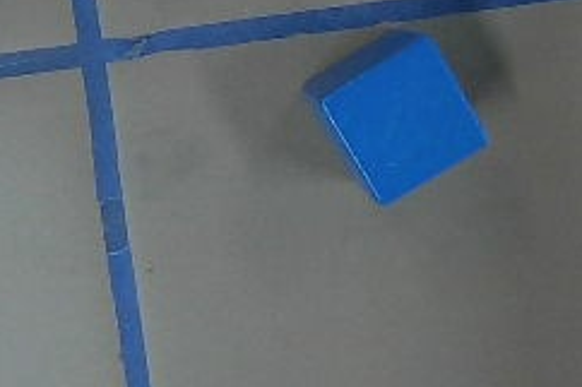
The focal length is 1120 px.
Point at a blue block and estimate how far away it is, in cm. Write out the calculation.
Location: (393, 102)
Endpoints: (341, 146), (455, 79)
Size in the image = √((455 − 341)² + (146 − 79)²) = 132 px
Physical size ≈ 5.0 cm
Distance from the camera = focal length × physical size ÷ size in the image = 1120 × 5.0 ÷ 132 = 42.4 cm
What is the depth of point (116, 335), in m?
0.473
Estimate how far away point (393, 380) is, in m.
0.484
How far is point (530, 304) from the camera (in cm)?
48.5
